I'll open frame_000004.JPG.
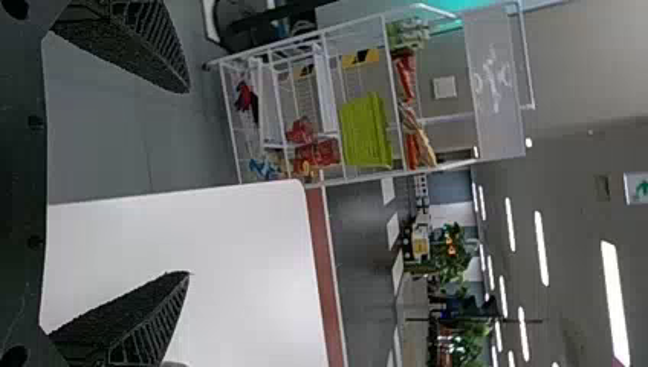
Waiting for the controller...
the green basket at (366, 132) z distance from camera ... 152 cm
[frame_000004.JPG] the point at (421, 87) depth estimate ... 207 cm
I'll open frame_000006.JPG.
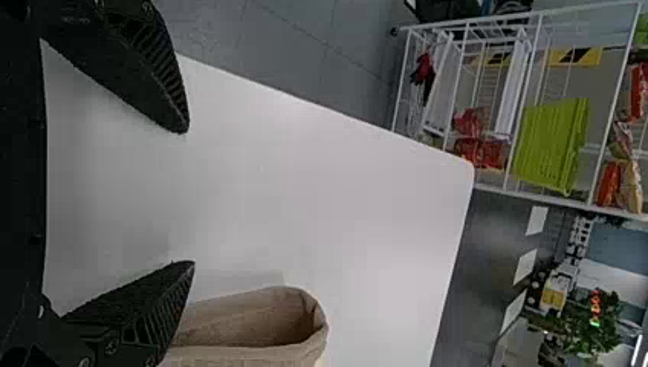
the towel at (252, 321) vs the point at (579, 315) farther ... the point at (579, 315)
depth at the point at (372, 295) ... 36 cm
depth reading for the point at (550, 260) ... 873 cm
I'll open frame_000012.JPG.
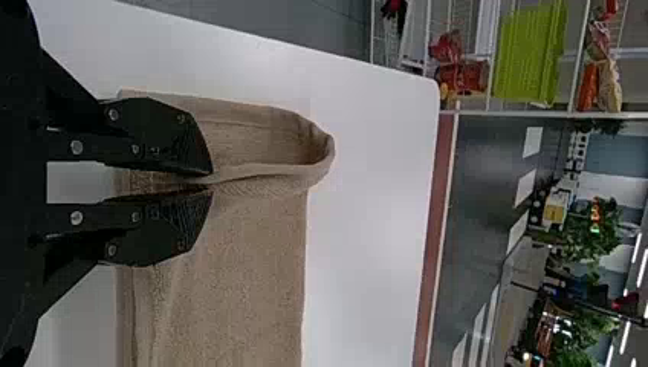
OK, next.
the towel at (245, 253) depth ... 28 cm
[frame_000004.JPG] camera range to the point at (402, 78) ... 147 cm
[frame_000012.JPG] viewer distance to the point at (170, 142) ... 16 cm
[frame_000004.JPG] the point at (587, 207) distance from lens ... 382 cm
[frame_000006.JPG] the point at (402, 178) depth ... 35 cm
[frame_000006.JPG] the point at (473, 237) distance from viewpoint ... 342 cm
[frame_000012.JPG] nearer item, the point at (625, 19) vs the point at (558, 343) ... the point at (625, 19)
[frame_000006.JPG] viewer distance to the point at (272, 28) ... 112 cm
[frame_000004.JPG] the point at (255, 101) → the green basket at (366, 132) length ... 70 cm
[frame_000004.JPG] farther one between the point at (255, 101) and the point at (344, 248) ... the point at (344, 248)
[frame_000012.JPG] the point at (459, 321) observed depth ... 412 cm
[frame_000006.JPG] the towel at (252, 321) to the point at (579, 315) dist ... 953 cm
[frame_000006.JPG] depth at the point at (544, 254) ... 789 cm
